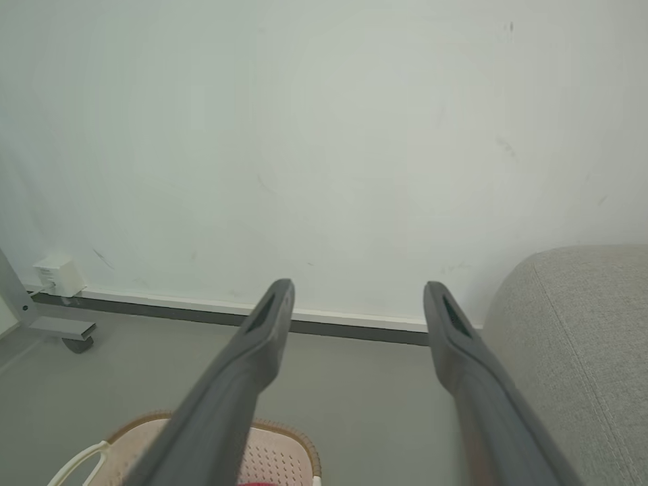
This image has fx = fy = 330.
z offset the spot at pixel (x=79, y=196) from the spot at pixel (x=490, y=450) (cm): 74.3
the spot at pixel (x=613, y=226) depth value (cm): 49.3
estimated 3D distance, the spot at pixel (x=490, y=450) to the spot at pixel (x=81, y=50) (cm): 82.7
depth of the spot at pixel (x=131, y=328) (cm): 88.6
distance camera to the spot at pixel (x=291, y=173) (cm): 62.2
